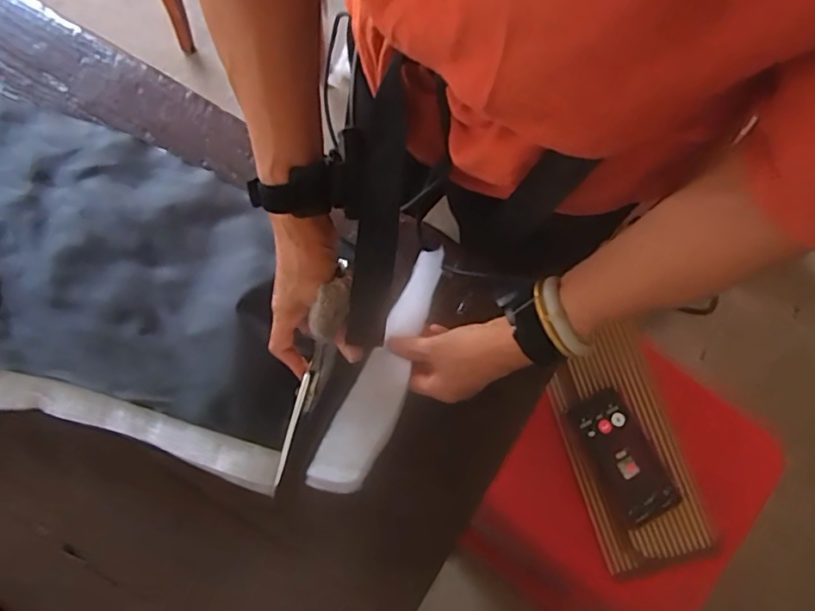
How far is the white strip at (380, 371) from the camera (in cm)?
51.1
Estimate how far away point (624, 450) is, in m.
0.692
